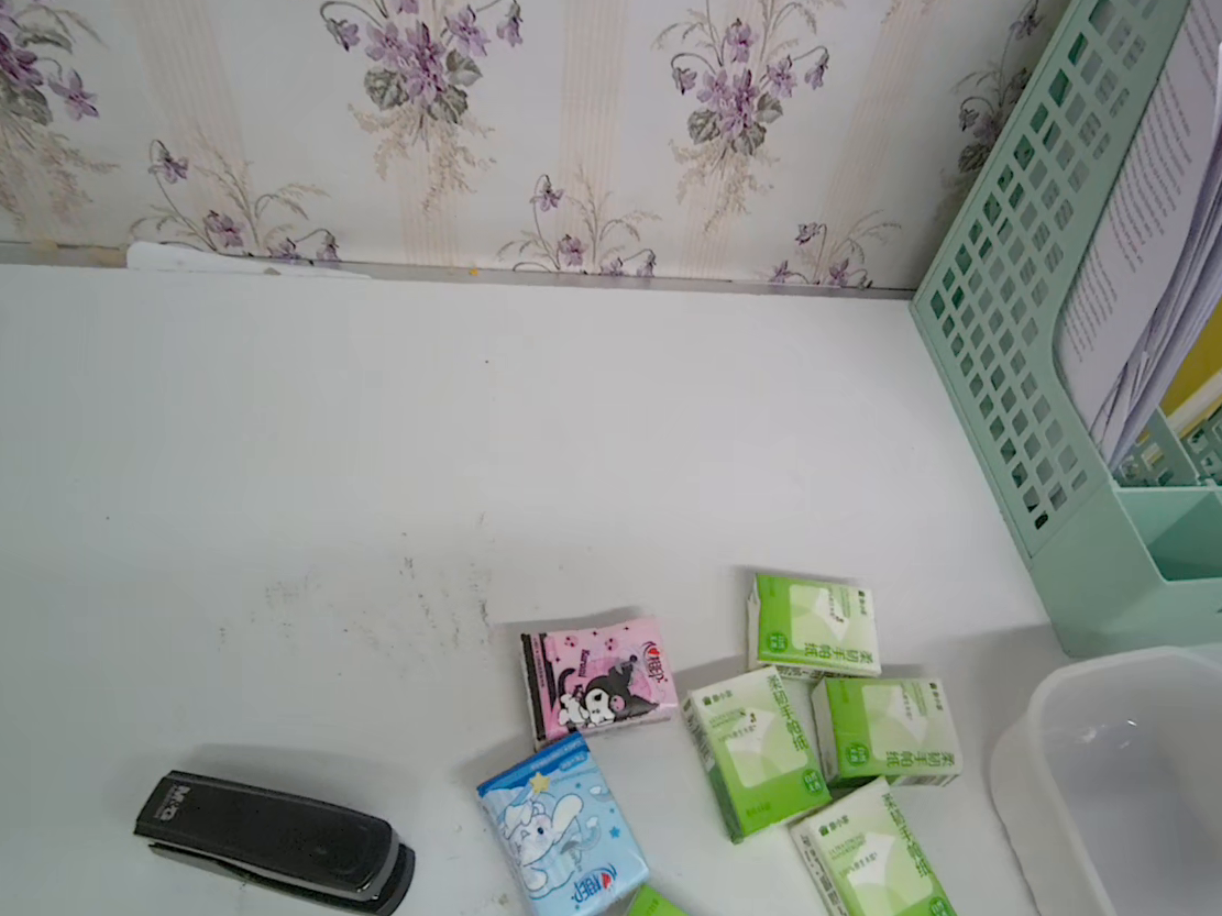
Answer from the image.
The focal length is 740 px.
Is the 8.8 cm opening of the gripper too small for the pink pack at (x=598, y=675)? Answer in JSON. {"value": false}
Taking the box at (x=862, y=854) as the fixed target, in which direction, right or left, must the pink pack travel within the frame? Answer in JSON. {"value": "right"}
Answer down or up: on screen, which way is the pink pack from the box at (x=862, y=854)? Answer in JSON. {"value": "up"}
